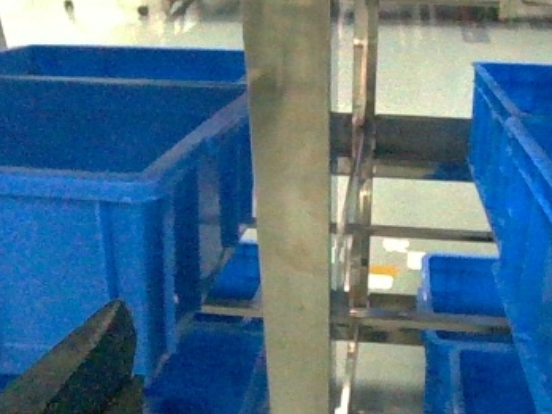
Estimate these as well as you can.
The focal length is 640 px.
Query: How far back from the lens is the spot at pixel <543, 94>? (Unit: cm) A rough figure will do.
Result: 103 cm
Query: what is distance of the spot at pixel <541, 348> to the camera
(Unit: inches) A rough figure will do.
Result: 19 in
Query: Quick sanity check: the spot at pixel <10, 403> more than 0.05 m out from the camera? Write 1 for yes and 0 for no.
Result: 1
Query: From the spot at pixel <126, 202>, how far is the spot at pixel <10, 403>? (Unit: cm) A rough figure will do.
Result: 37 cm
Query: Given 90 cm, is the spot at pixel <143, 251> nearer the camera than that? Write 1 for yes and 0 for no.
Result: 1
